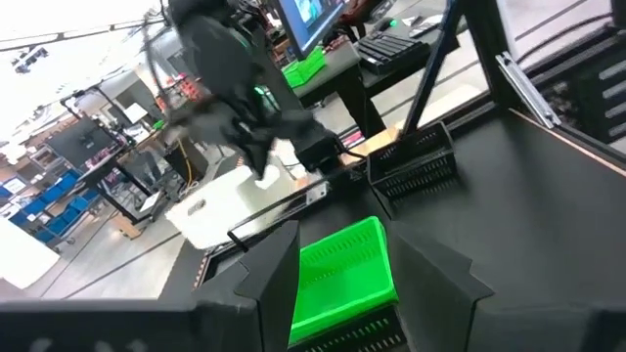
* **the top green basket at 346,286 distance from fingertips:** 310 millimeters
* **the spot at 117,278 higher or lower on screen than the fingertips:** lower
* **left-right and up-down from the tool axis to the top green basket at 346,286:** 28 millimeters to the right; 207 millimeters down
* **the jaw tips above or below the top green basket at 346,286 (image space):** above
